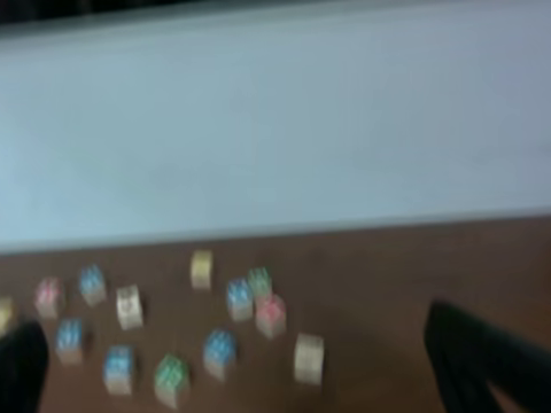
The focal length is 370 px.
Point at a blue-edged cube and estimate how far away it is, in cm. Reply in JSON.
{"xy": [219, 351], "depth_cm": 44.6}
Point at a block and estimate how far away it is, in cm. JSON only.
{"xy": [171, 376], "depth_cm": 42.4}
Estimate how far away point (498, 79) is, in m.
0.552
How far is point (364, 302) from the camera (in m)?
0.533
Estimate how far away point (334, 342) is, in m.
0.479
